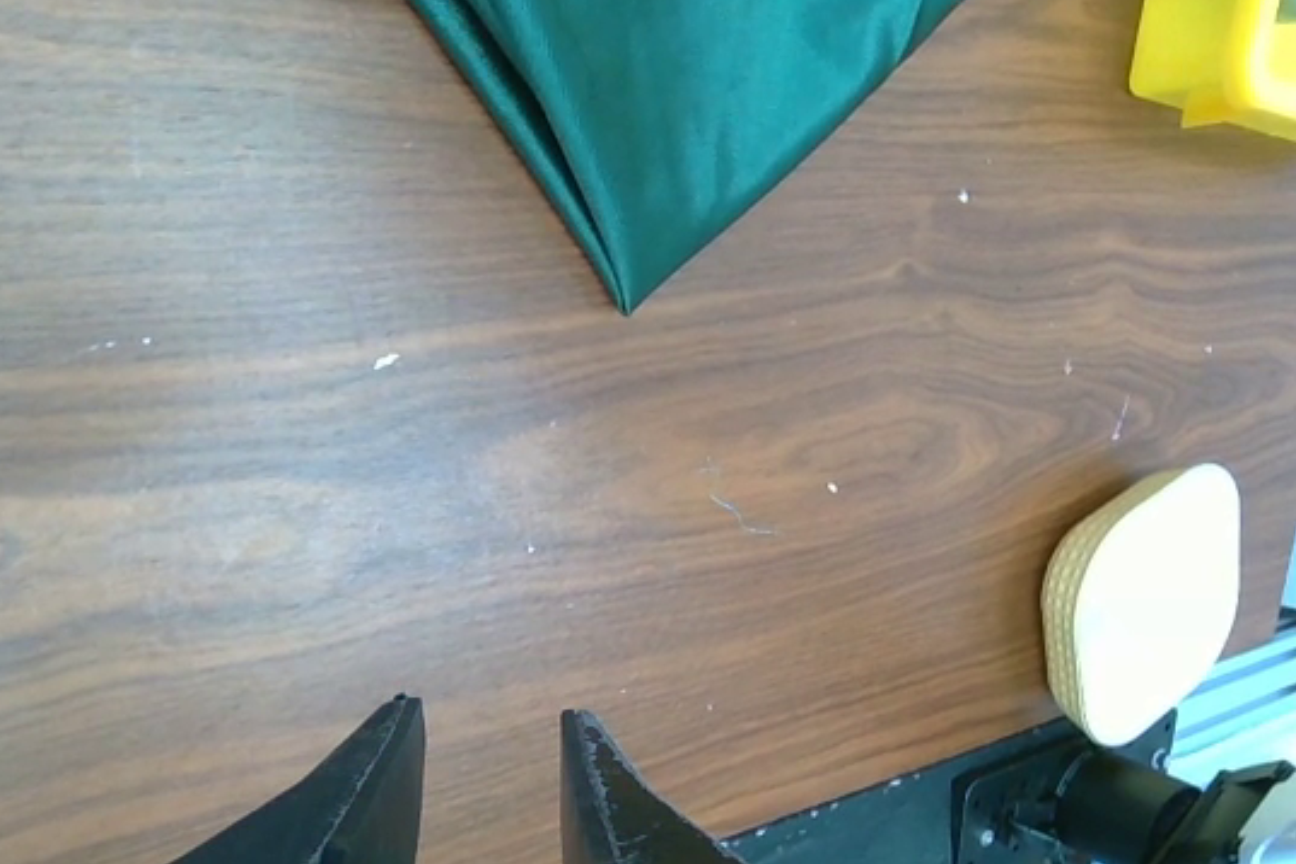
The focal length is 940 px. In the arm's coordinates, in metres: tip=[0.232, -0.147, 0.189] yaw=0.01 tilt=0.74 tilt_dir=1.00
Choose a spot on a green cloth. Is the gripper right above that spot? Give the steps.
Green cloth: at (657, 102)
Spot straight below the gripper: (258, 523)
Error right in the picture: about 0.140 m
Error up in the picture: about 0.139 m
Picture right, in the arm's axes = (cos(yaw), sin(yaw)) = (cos(0.01), sin(0.01)) = (1.000, 0.010)
Picture up, in the arm's axes = (-sin(yaw), cos(yaw)) = (-0.010, 1.000)
Move = error right * picture right + error up * picture up = 0.140 * (1.000, 0.010) + 0.139 * (-0.010, 1.000) = (0.139, 0.140) m
Goal = tip + move = (0.232, -0.147) + (0.139, 0.140) = (0.371, -0.007) m
Distance to move = sqrt(0.139^2 + 0.140^2) = 0.197 m
Lined up (within 0.02 m)? 0.197 >= 0.02, so no
